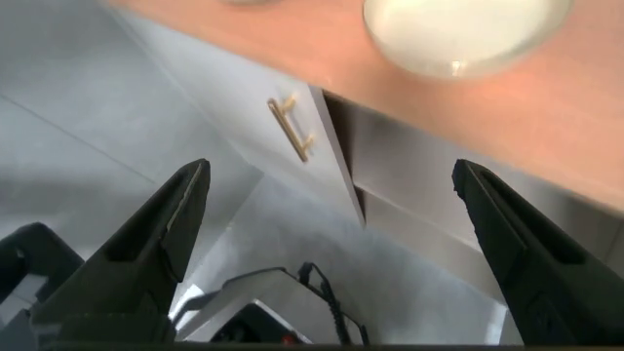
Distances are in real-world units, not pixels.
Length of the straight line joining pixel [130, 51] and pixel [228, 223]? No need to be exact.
~62 cm

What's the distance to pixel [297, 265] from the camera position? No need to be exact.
~96 cm

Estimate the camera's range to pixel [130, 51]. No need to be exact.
~60 cm

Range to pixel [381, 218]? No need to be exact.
~94 cm

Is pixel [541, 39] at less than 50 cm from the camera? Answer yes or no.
yes

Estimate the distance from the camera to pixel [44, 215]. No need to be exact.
~68 cm

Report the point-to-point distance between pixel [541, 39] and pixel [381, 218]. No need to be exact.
~75 cm

